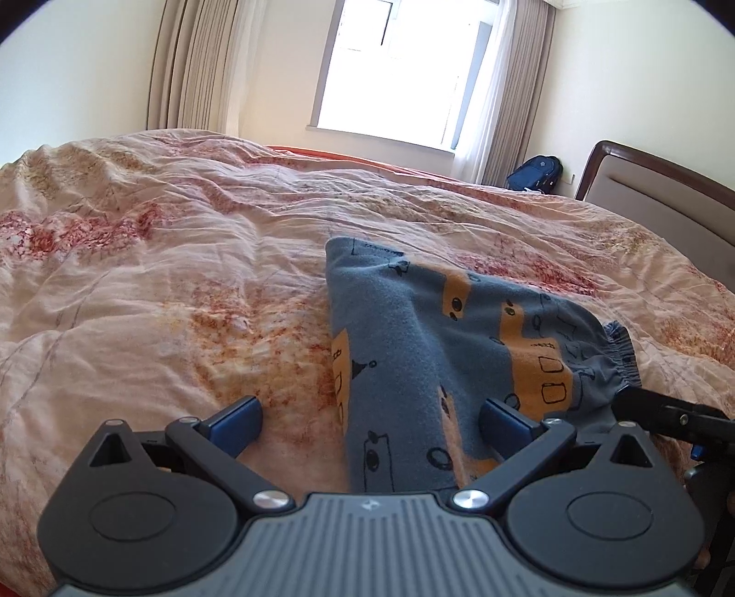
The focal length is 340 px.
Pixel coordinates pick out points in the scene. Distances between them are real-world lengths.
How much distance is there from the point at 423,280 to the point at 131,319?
0.554ft

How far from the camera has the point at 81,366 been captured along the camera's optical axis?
125mm

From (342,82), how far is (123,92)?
1.958 m

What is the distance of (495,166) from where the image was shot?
2590 millimetres

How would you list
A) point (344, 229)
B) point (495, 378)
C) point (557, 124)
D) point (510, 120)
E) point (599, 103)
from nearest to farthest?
point (495, 378)
point (344, 229)
point (599, 103)
point (557, 124)
point (510, 120)

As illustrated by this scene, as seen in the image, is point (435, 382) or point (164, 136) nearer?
point (435, 382)

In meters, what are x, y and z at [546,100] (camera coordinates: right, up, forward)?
(1.503, 1.879, 2.198)

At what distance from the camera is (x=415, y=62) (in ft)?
8.724

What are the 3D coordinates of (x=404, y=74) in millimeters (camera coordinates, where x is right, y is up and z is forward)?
(321, 2410, 2717)

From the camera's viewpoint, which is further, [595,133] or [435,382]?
[595,133]

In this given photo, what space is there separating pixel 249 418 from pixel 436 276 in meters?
0.129

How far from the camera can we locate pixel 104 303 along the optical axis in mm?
166

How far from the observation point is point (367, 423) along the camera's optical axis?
0.418 feet

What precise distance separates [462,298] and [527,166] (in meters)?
2.681

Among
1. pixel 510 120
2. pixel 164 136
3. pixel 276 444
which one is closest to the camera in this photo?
pixel 276 444

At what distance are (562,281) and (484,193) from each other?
34.7cm

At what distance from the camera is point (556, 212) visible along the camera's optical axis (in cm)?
67.8

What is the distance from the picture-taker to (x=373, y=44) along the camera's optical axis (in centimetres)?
249.6

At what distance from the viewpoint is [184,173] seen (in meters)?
0.377

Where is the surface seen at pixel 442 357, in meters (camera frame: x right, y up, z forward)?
(0.033, -0.018, 0.157)

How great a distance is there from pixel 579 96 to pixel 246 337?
2881 millimetres

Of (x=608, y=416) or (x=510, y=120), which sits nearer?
(x=608, y=416)

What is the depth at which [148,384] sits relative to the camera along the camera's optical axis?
13.1 centimetres
